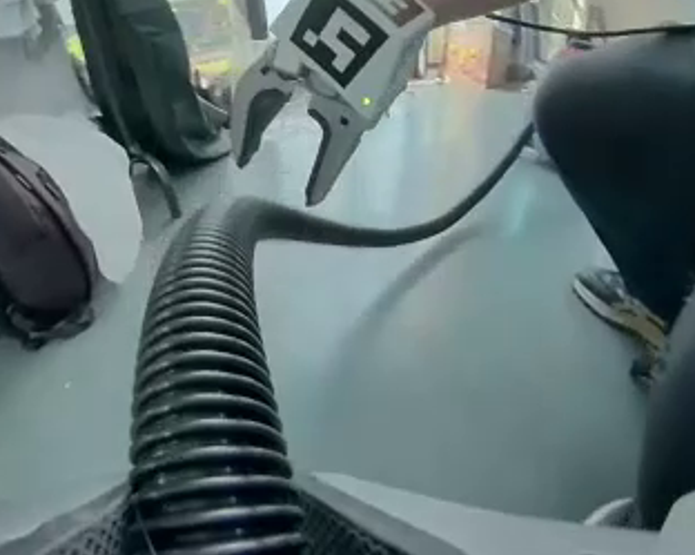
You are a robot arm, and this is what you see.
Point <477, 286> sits 71 cm from the camera.
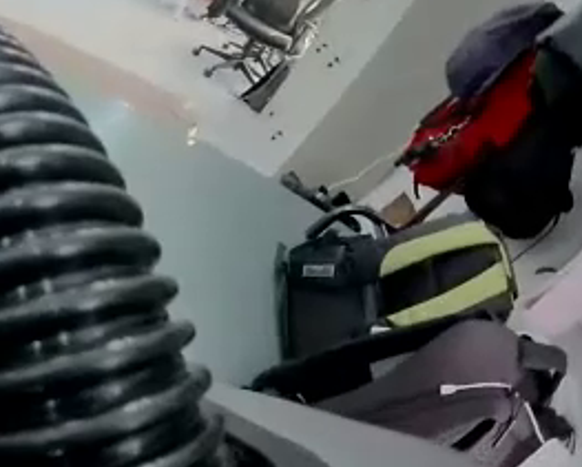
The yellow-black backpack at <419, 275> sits 62 cm from the camera.
